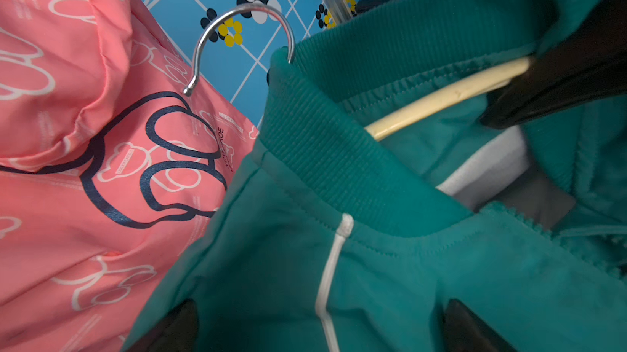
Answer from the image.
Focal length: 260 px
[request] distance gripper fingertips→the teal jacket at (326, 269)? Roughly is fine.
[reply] 2 centimetres
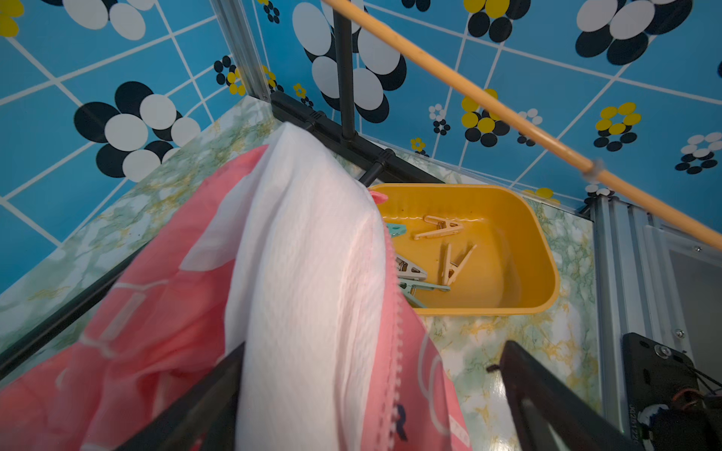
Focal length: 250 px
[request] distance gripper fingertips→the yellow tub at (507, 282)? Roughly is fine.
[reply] 32 centimetres
